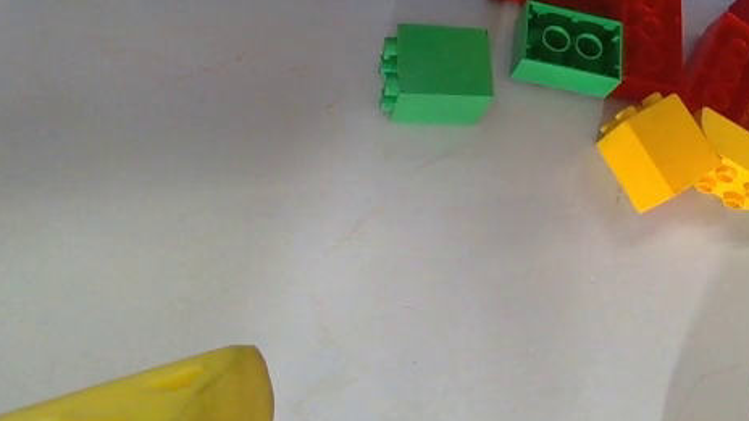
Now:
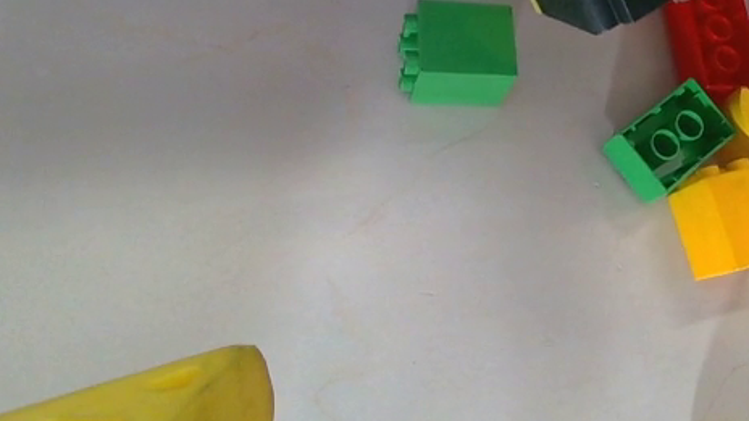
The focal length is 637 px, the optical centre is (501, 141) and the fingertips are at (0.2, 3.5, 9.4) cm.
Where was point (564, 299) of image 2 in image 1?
[539, 310]
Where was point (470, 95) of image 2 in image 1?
[448, 115]
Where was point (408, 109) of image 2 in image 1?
[388, 128]
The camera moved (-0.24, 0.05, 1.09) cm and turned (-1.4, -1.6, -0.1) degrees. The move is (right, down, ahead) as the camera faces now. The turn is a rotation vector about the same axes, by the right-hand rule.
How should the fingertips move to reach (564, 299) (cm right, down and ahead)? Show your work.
Same point in image 1: (539, 310)
Lens distortion: small
With the camera's turn undone = (539, 310) rotated by (1.4, 1.6, 0.1) degrees = (556, 294)
Disparity in x = 556 − 564 = -8 px, too small to triangulate
Depth ≈ 25.4 cm
Right of the camera = (x − centre x) × depth / focal length = (564 − 501) × 25.4 / 637 = 2.5 cm
Down from the camera = (y − centre y) × depth / focal length = (299 − 141) × 25.4 / 637 = 6.3 cm
Offset = (right, down, depth) − fingertips = (2.5, 6.3, 25.4) − (0.2, 3.5, 9.4) = (2.3, 2.8, 16.0) cm
Is that point where the fingertips would close? no
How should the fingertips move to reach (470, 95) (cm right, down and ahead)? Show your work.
Same point in image 1: (448, 115)
Lens distortion: small
With the camera's turn undone = (448, 115) rotated by (1.4, 1.6, 0.1) degrees = (466, 99)
Disparity in x = 466 − 470 = -4 px, too small to triangulate
Depth ≈ 25.9 cm
Right of the camera = (x − centre x) × depth / focal length = (470 − 501) × 25.9 / 637 = -1.3 cm
Down from the camera = (y − centre y) × depth / focal length = (95 − 141) × 25.9 / 637 = -1.9 cm
Offset = (right, down, depth) − fingertips = (-1.3, -1.9, 25.9) − (0.2, 3.5, 9.4) = (-1.5, -5.4, 16.5) cm
Is that point where the fingertips would close? no
